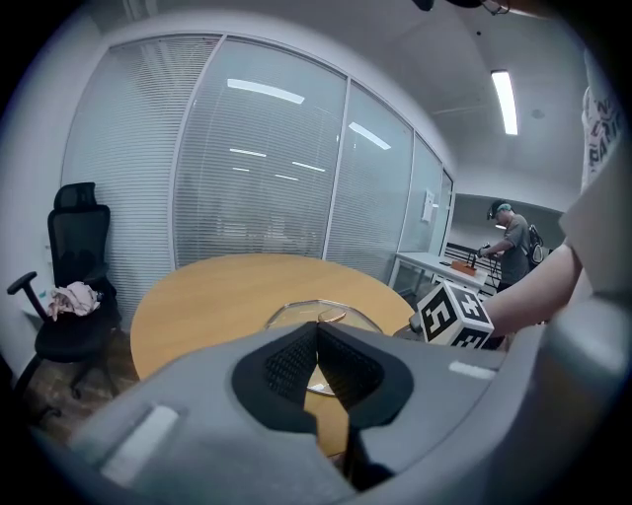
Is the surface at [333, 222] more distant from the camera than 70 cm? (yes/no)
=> yes
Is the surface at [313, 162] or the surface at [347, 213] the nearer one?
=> surface at [313, 162]
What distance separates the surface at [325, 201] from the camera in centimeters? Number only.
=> 115.3
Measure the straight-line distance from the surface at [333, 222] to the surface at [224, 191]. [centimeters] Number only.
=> 83.4
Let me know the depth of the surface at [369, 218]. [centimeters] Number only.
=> 140.6
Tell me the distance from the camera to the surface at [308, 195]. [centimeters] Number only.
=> 107.9
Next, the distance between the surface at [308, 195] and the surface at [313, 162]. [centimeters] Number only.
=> 26.1
